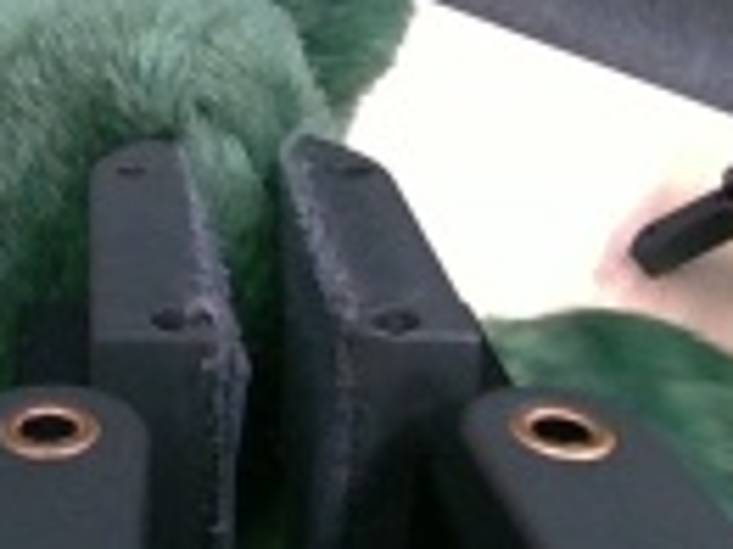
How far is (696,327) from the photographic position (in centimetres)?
49.6

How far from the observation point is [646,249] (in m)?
0.493

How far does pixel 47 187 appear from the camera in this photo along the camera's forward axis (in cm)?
10.8

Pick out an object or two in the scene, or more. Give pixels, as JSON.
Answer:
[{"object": "green cloth", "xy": [2, 187]}]

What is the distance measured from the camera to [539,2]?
5.350ft

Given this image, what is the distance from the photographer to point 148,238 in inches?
3.53

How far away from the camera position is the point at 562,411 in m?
0.078
